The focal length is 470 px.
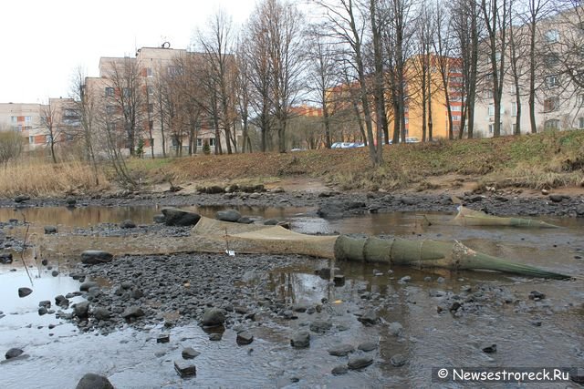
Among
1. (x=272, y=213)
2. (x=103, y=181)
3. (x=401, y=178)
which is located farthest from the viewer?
(x=103, y=181)

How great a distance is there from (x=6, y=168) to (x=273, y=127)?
857 inches

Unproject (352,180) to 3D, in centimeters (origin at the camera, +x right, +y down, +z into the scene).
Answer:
(353, -80, 2744)

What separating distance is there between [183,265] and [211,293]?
2308mm

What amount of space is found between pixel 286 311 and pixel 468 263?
3.61 meters

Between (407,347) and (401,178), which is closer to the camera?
(407,347)

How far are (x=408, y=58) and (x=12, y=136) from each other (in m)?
47.3

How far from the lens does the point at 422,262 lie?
28.2 feet

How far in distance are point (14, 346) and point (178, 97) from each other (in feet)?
153

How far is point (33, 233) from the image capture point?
15.3 metres

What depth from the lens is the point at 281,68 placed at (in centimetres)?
3938

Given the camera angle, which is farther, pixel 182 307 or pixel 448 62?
pixel 448 62

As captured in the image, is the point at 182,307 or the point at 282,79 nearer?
the point at 182,307

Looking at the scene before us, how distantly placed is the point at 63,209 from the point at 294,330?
2429cm

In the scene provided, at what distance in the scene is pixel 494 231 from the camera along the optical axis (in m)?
12.4

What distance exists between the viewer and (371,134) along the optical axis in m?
30.2

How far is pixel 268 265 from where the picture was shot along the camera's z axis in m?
9.65

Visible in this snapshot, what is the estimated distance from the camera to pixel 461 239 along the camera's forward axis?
11.5 m

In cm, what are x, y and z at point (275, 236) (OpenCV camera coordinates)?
(-39, 97, 1092)

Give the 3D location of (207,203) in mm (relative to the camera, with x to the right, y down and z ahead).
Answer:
(-4663, 504, 26047)

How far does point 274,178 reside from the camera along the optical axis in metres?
34.5

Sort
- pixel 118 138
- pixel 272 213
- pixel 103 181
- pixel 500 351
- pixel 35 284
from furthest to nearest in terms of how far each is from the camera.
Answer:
pixel 118 138, pixel 103 181, pixel 272 213, pixel 35 284, pixel 500 351

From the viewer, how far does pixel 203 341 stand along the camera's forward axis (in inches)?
227
